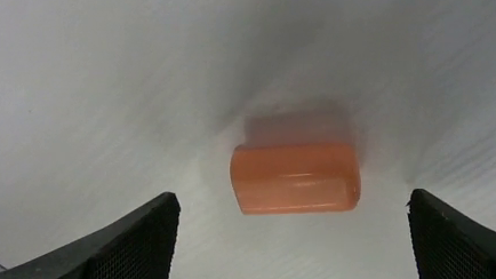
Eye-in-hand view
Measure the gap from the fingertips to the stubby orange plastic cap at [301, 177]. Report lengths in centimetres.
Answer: around 1.3 cm
